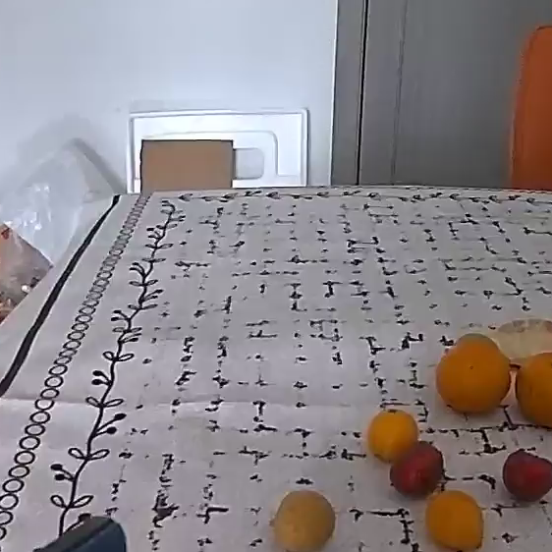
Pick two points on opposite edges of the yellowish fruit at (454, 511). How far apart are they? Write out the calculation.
Actual span ~ 2.6 cm
Edges: (454, 490), (454, 550)
Apparent span = 550 - 490 = 60 px
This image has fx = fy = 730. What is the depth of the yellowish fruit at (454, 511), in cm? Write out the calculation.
Distance from the camera = focal length * actual span / apparent span = 730 * 2.6 / 60 = 31.6 cm
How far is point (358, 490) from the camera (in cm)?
33.5
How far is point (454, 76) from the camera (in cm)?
180.2
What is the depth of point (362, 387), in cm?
41.0
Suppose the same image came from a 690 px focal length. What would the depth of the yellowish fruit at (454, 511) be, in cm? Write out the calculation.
Distance from the camera = focal length * actual span / apparent span = 690 * 2.6 / 60 = 29.9 cm
